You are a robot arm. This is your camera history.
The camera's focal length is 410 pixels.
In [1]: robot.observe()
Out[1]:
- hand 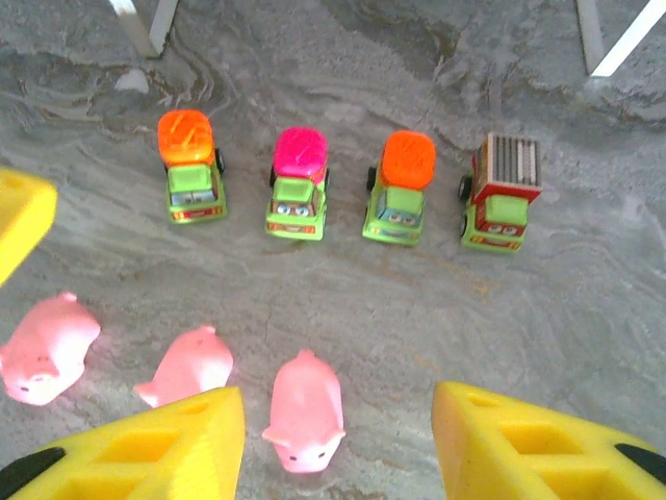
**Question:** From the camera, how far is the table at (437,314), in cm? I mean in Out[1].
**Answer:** roughly 20.3 centimeters

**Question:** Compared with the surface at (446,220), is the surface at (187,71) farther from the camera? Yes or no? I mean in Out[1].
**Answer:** yes

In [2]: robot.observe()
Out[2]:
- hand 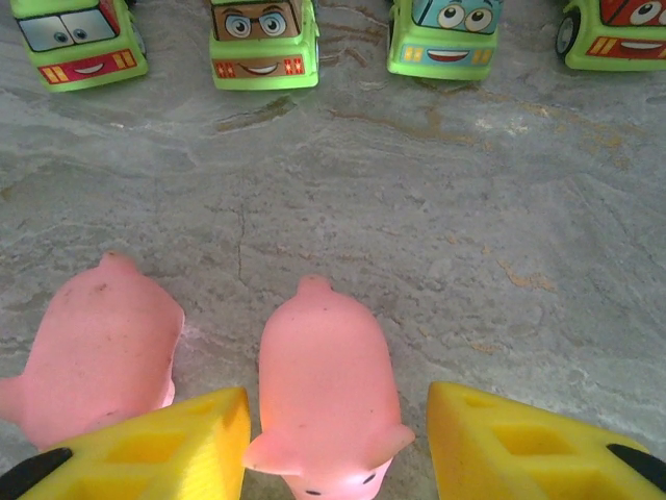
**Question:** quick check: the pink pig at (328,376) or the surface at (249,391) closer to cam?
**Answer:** the pink pig at (328,376)

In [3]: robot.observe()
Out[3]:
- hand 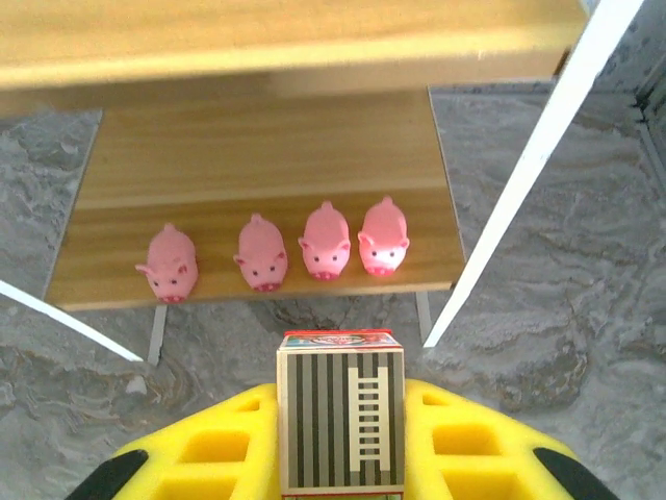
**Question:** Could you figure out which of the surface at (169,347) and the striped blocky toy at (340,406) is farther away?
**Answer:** the surface at (169,347)

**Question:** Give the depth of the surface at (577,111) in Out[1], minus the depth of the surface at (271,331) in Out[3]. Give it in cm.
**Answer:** -18.2 centimeters

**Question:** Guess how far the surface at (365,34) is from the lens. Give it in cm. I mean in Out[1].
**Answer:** roughly 26.5 centimeters

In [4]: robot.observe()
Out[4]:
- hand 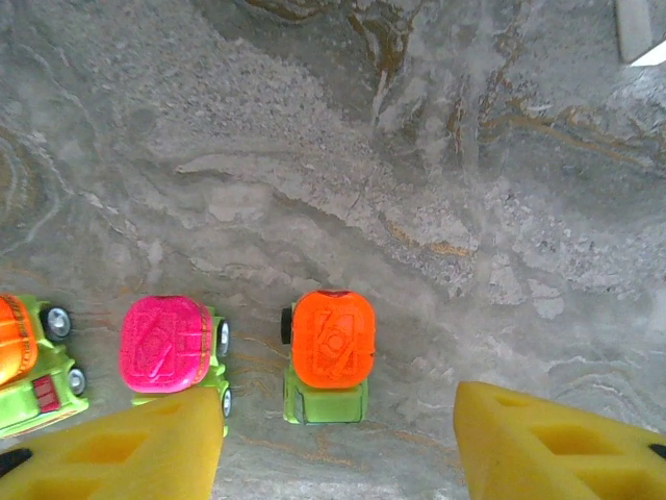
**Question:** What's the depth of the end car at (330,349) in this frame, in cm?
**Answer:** roughly 12.0 centimeters

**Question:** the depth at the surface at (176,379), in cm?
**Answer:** roughly 12.0 centimeters

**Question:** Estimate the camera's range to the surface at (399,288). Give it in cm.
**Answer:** roughly 15.6 centimeters

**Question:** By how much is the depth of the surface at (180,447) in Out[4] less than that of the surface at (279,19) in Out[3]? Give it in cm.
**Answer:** 5.8 centimeters

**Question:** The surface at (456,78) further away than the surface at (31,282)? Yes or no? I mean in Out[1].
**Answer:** yes

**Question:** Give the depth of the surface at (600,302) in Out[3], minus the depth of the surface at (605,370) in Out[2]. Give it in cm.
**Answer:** 32.3 centimeters

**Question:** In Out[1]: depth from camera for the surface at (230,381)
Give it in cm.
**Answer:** roughly 19.2 centimeters

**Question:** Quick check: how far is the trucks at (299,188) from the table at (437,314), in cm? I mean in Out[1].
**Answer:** roughly 9.2 centimeters

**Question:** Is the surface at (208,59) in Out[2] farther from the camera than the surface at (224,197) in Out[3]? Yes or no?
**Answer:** no

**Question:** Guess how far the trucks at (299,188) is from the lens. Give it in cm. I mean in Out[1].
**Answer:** roughly 19.2 centimeters

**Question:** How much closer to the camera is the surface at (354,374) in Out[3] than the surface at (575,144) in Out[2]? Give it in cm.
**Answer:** 3.8 centimeters

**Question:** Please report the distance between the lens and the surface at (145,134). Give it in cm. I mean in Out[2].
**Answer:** roughly 12.2 centimeters

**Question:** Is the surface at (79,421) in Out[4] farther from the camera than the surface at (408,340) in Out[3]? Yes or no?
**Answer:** no

